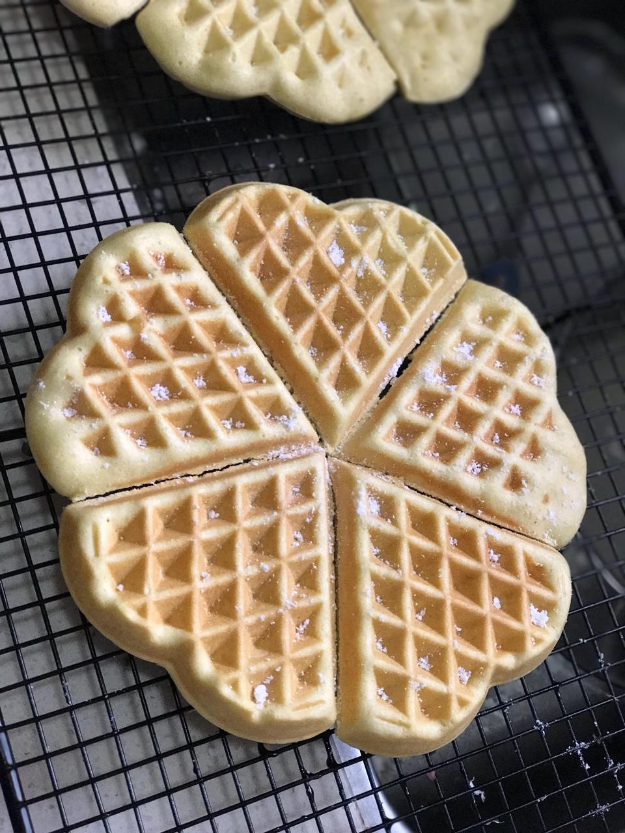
The straight-line distance between the flower-shaped waffle at (x=273, y=479) and the golden brown waffle at (x=431, y=612) is 6.2 cm.
The straight-line distance between pixel (x=360, y=586) and pixel (x=314, y=258) is 10.4 cm.
The straight-line distance between pixel (x=276, y=249) and pixel (x=209, y=300) is 2.7 cm.
